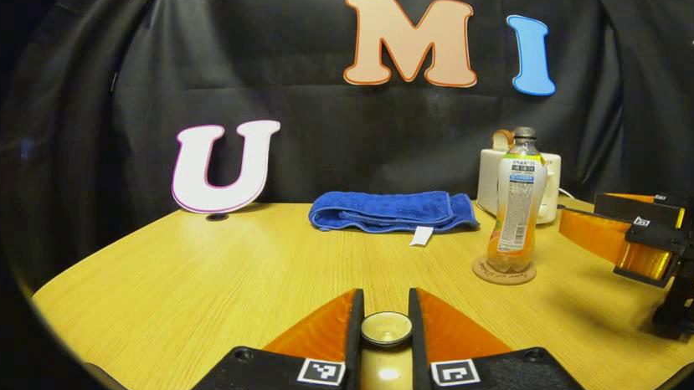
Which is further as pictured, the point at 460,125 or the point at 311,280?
the point at 460,125

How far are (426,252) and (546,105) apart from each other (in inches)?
29.22

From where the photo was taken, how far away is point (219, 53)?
0.700 meters

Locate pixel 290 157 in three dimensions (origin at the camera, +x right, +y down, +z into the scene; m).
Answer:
(-0.177, -0.126, 0.803)

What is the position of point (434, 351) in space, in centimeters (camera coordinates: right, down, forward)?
(3.1, 7.2, 8.6)

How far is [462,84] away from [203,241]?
31.69 inches

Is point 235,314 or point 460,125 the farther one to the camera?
point 460,125

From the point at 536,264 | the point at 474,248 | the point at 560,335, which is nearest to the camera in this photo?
the point at 560,335

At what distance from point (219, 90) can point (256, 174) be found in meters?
0.351

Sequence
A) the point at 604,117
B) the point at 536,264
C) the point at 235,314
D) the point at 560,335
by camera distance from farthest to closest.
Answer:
the point at 604,117
the point at 536,264
the point at 235,314
the point at 560,335

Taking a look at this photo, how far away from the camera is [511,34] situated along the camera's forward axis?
0.604 m

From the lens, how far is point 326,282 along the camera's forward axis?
34.0cm

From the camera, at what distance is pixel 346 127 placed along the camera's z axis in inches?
29.68

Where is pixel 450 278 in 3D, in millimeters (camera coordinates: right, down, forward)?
(139, 134, 336)

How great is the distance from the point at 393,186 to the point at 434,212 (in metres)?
0.234

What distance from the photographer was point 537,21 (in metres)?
0.567

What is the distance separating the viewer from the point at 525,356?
63 mm

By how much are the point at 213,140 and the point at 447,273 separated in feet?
2.458

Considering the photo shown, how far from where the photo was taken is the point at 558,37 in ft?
1.892

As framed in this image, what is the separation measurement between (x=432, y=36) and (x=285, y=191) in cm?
70.2

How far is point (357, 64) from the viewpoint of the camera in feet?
2.123

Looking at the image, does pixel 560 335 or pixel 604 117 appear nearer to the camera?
pixel 560 335

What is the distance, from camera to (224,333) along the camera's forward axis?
214 mm
